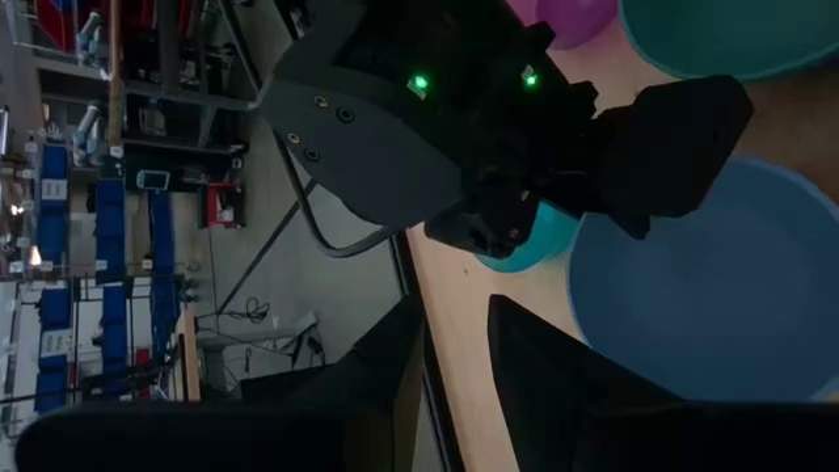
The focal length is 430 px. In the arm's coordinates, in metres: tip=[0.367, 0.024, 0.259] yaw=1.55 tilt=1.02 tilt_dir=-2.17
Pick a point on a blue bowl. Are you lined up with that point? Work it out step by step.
Blue bowl: pixel (694, 302)
Spot straight below the gripper: (772, 302)
Error right in the image ≈ -0.042 m
Error up in the image ≈ 0.000 m
Image right, in the arm's axes = (cos(yaw), sin(yaw)) = (cos(1.55), sin(1.55)) = (0.021, 1.000)
Image up, in the arm's axes = (-sin(yaw), cos(yaw)) = (-1.000, 0.021)
Move = error right × image right + error up × image up = -0.042 × (0.021, 1.000) + 0.000 × (-1.000, 0.021) = (-0.001, -0.042) m
Goal = tip + move = (0.367, 0.024) + (-0.001, -0.042) = (0.366, -0.018) m
Length of the move = √((-0.001)² + (-0.042)²) = 0.042 m
Lined up (within 0.02 m)? 0.042 ≥ 0.02, so no
